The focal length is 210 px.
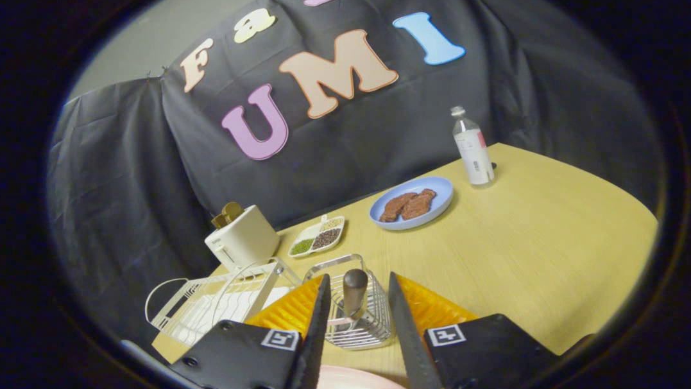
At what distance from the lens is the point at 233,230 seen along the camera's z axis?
481 millimetres

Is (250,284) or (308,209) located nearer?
(250,284)

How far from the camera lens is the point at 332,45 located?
59.3cm

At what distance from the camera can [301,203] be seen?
861 millimetres

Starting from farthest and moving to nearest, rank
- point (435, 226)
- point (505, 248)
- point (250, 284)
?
1. point (250, 284)
2. point (435, 226)
3. point (505, 248)

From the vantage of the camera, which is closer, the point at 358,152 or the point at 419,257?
the point at 419,257

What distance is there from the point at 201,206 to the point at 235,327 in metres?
1.110

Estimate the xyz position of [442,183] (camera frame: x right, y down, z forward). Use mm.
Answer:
(228, -29, 459)

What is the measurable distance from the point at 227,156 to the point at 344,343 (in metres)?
0.932

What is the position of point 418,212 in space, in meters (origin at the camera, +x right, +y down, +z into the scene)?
(0.143, 0.042, 0.398)

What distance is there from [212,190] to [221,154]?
0.222 metres

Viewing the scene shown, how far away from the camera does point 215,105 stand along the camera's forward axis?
754 mm

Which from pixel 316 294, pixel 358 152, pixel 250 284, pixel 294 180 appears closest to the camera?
pixel 316 294

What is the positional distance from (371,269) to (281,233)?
0.517 m

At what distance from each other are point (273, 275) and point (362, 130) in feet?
1.997

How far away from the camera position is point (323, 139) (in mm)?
748

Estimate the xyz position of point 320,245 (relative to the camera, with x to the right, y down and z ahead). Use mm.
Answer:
(-59, 135, 472)

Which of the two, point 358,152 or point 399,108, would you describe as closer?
point 399,108

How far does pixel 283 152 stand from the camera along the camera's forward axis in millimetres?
792

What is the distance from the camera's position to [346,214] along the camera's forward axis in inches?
25.09

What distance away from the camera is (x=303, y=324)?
8.4 centimetres

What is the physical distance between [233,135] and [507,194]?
3.216 feet

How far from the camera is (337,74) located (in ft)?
2.105
